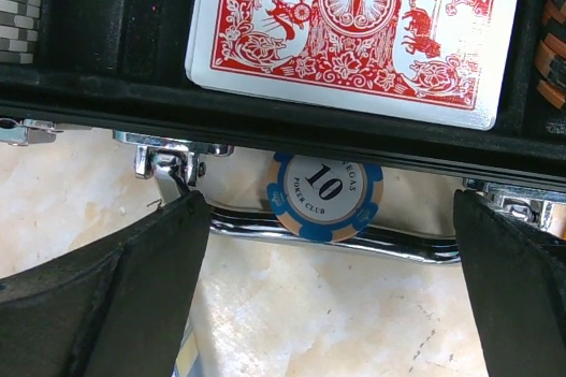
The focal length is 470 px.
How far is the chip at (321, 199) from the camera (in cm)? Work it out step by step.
Actual size ~ 3.8 cm
Edges: (268, 193), (378, 207)
Size in pixels = sqrt((378 - 268)**2 + (207 - 193)**2) = 111 px
Distance = focal length * actual size / size in pixels = 470 * 3.8 / 111 = 16.1 cm
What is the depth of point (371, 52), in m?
0.13
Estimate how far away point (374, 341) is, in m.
0.17
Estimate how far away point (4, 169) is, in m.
0.17
